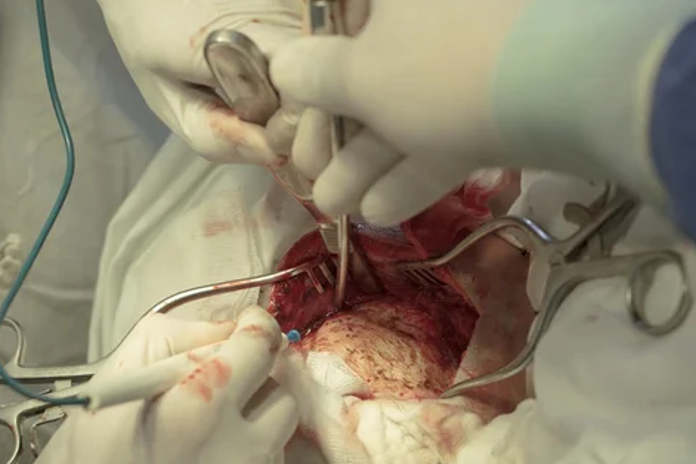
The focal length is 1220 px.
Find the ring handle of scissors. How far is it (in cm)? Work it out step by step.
Position in the image: (645, 287)
Endpoints: (656, 251), (656, 334)
Span in the image = 334 - 251 = 83 px
Actual span ≈ 3.3 cm
Depth = focal length · actual span / span in the image = 1220 · 3.3 / 83 = 48.5 cm
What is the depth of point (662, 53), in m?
0.398
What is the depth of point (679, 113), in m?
0.390
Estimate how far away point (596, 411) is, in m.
0.493
